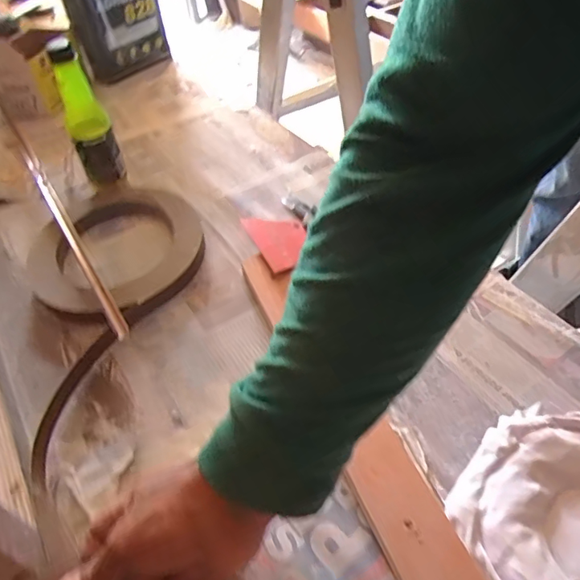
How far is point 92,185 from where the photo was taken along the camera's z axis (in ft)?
2.261

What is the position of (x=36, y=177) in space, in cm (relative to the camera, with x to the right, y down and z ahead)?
(-34.2, -15.2, 66.7)

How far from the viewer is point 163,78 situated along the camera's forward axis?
0.945m

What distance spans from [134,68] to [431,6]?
0.890m

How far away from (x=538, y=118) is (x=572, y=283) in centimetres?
34.1

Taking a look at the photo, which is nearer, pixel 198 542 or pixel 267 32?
pixel 198 542

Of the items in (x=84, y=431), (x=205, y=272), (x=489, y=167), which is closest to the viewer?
(x=489, y=167)

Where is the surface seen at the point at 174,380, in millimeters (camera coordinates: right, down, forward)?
(-113, 88, 483)

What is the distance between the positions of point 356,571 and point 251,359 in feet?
0.701

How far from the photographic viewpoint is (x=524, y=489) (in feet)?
1.206

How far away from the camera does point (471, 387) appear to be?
456 millimetres

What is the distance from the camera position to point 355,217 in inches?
9.88

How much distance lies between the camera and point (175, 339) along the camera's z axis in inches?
20.23

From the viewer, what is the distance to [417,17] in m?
0.222

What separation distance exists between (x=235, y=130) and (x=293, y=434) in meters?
0.626

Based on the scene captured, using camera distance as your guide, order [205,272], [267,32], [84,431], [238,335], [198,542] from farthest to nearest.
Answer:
[267,32]
[205,272]
[238,335]
[84,431]
[198,542]

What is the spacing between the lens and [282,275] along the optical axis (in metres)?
0.539

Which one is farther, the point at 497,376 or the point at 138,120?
the point at 138,120

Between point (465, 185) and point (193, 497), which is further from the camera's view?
point (193, 497)

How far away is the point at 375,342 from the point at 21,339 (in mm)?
433

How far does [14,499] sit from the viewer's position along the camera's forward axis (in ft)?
1.255

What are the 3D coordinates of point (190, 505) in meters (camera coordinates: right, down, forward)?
(-0.063, 0.136, 0.312)

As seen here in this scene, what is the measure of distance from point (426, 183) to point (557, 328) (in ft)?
1.103
